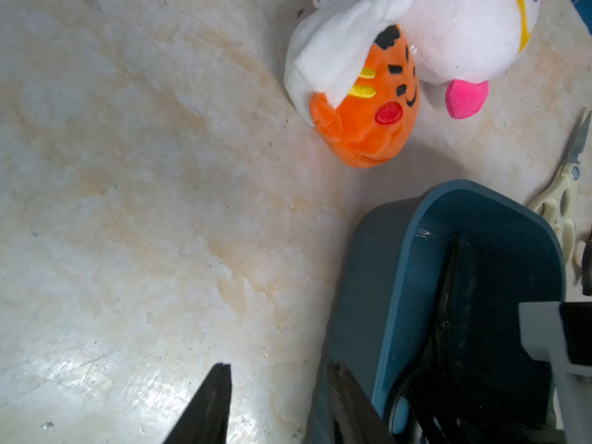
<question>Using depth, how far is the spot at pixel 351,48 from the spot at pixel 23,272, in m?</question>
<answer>0.193 metres</answer>
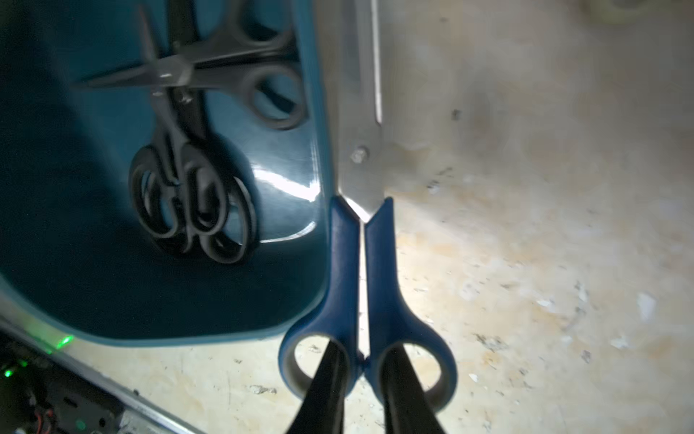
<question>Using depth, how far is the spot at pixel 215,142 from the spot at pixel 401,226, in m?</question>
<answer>0.135 metres</answer>
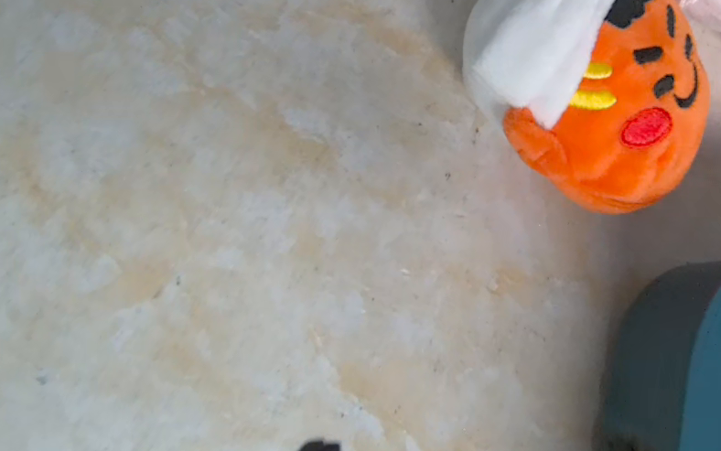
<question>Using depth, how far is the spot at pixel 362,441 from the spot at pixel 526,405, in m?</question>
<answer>0.059 metres</answer>
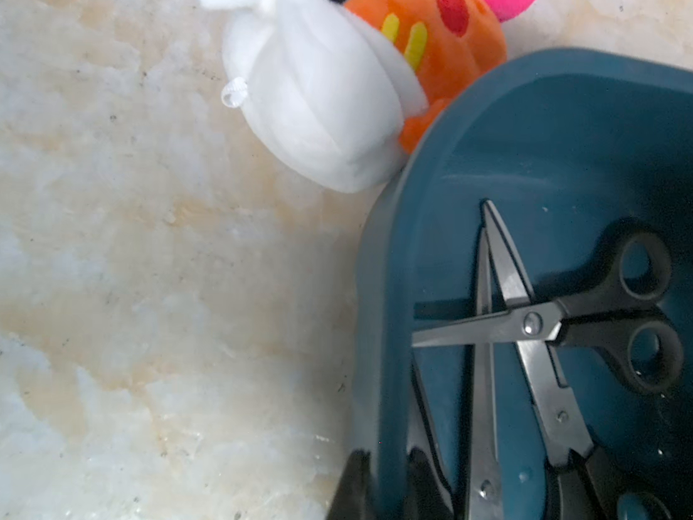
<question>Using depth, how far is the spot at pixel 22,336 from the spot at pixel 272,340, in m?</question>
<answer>0.081 metres</answer>
